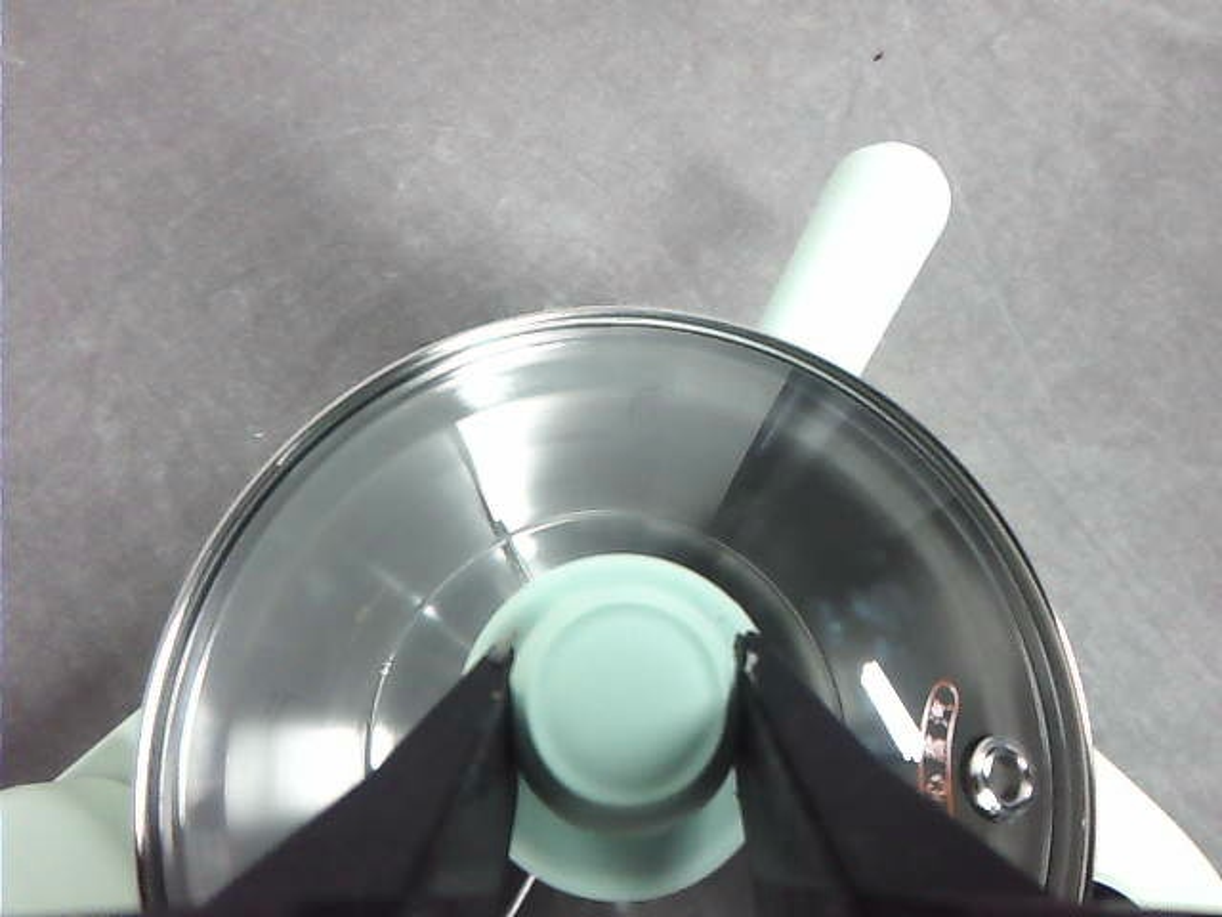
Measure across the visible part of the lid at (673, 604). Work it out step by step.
Physical span: about 15.6 cm
Edge pixels: (174, 610), (1042, 601)
Span in pixels = sqrt((1042 - 174)^2 + (610 - 601)^2) = 868 px
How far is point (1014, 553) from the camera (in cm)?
16.3
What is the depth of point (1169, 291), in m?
0.347
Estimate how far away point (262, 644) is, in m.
0.158
